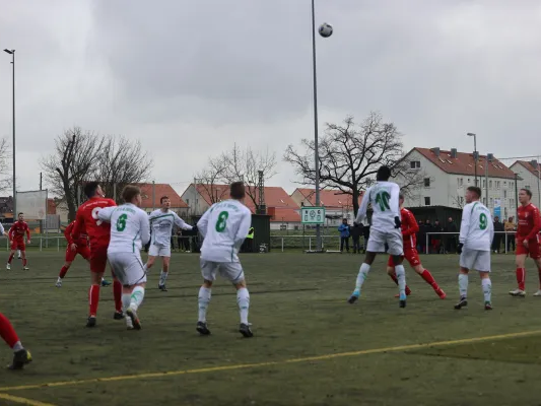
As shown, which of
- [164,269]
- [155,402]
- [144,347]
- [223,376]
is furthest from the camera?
[164,269]

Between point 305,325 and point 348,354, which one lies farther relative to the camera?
point 305,325

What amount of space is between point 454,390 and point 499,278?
50.6 feet

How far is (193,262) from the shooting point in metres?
33.5

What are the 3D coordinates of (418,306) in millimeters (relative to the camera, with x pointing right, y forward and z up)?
(2315, 13806, -1609)

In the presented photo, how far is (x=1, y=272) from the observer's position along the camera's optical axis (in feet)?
93.2

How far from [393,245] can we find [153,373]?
6.80 m

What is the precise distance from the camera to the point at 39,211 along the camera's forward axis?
6220 centimetres

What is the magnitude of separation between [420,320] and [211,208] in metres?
3.28

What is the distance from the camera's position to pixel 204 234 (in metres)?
10.7

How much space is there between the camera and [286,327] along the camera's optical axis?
11124mm

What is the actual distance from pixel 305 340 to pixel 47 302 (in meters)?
7.07

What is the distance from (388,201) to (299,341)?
4.58 metres

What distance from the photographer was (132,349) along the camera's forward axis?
9270 mm

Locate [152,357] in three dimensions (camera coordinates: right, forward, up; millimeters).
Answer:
(-1153, 8667, -1517)

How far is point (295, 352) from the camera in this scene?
29.1 ft

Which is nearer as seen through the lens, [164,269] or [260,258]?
[164,269]

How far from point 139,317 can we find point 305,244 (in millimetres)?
42907

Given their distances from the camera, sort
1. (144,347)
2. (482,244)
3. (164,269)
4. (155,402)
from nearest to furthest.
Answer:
(155,402) → (144,347) → (482,244) → (164,269)

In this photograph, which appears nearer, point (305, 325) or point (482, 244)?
point (305, 325)

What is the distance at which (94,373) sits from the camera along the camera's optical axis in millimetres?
7751

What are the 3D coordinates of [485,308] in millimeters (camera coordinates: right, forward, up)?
(3192, 13108, -1558)

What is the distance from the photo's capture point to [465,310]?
13046mm
